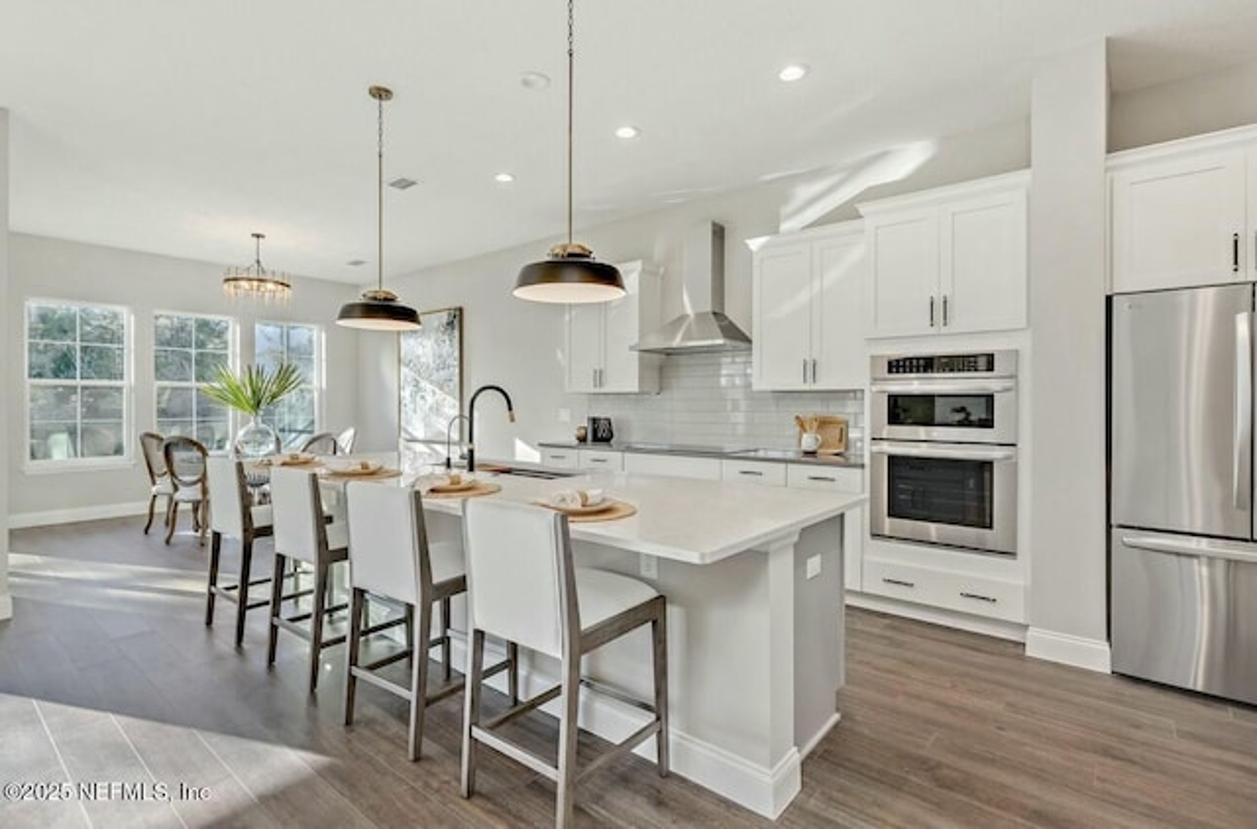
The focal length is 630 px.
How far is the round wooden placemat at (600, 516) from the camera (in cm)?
202.4
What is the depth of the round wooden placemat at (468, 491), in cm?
258.6
